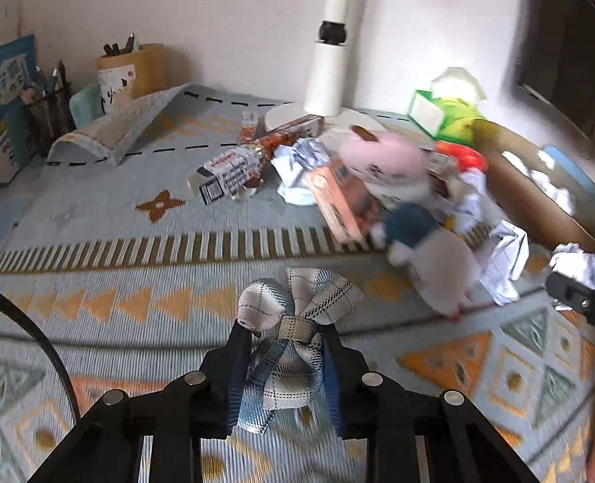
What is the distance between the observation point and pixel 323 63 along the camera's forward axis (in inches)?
10.64

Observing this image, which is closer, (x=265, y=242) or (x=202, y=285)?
(x=202, y=285)

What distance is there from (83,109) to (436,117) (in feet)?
1.64

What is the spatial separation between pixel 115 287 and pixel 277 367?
121 mm

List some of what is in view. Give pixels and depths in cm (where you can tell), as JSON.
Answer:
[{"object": "white lamp stand", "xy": [325, 70], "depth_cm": 27.6}, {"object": "tablecloth", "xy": [120, 132], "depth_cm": 23.6}, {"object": "plaid grey-blue ribbon bow", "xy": [294, 307], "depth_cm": 12.0}, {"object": "basket", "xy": [554, 199]}, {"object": "green tissue box", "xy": [446, 106], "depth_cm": 33.8}]

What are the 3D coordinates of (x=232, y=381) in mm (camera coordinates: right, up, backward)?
(-20, -43, -75)

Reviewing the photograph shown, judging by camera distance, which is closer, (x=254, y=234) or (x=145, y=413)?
(x=145, y=413)

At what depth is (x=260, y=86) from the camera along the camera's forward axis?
0.36m

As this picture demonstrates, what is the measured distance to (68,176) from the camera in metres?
0.22

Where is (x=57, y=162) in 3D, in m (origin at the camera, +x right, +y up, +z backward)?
(-0.283, 0.101, -0.226)

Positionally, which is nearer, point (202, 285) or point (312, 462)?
point (312, 462)

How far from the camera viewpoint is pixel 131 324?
132mm

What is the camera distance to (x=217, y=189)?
18.5 centimetres

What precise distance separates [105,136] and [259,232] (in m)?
0.21

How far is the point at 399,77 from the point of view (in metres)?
0.37

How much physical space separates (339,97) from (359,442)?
346 mm

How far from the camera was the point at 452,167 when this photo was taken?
0.499ft

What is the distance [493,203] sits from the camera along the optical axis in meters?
0.27
